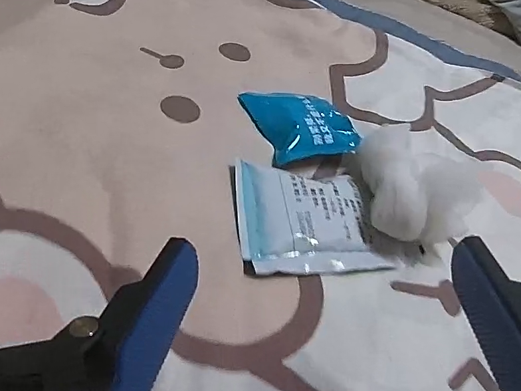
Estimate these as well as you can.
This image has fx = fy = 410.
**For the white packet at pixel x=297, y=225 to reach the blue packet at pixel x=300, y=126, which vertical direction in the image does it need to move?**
up

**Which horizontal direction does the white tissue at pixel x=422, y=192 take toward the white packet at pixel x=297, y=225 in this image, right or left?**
left

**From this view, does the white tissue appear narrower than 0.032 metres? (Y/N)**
N

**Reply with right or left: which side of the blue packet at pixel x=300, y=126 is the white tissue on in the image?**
right

